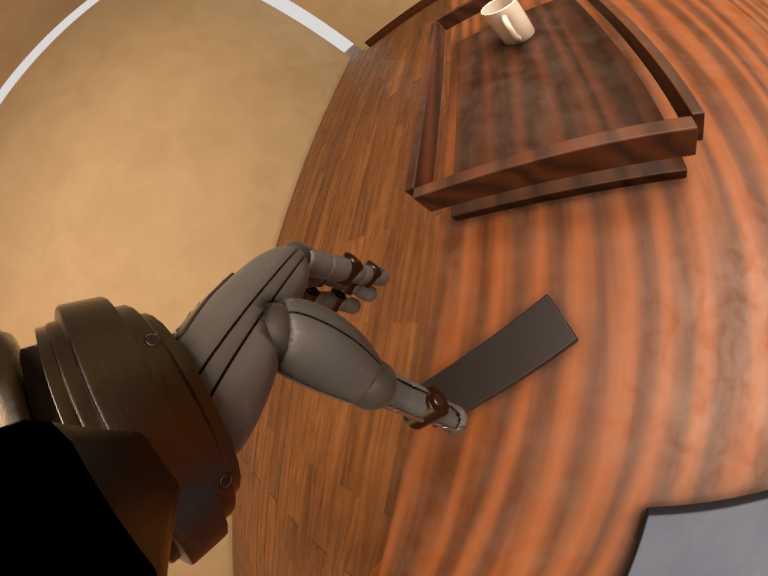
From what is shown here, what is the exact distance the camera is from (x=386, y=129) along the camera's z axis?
1.544 metres

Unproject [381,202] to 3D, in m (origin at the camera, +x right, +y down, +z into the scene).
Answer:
(-0.012, -0.405, 1.335)

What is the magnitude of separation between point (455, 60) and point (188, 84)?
8.197 feet

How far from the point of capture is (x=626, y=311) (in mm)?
197

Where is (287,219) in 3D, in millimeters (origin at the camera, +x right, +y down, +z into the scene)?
(-798, -566, 2268)

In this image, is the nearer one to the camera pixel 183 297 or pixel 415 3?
pixel 183 297

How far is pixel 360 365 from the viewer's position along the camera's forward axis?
0.280 ft

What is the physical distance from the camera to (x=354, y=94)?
2212mm

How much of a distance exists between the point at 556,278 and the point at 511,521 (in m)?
0.252

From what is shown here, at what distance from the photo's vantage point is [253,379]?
0.203 feet

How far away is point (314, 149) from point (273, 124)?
0.476 metres

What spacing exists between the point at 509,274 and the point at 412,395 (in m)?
0.242

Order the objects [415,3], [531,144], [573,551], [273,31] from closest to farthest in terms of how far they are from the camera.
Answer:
1. [573,551]
2. [531,144]
3. [415,3]
4. [273,31]

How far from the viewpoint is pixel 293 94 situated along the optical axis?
7.865 ft

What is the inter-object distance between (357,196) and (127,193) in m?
1.689

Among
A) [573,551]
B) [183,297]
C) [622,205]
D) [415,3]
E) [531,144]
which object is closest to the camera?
[573,551]

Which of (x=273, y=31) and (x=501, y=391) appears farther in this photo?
(x=273, y=31)

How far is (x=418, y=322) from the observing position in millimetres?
964

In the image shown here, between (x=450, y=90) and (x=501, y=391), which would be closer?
(x=501, y=391)

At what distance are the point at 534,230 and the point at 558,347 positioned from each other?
0.134 meters

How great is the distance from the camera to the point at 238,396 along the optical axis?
0.187 feet

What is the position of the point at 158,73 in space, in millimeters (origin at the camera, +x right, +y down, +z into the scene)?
(-1910, -1817, 1440)

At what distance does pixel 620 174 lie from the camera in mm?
210
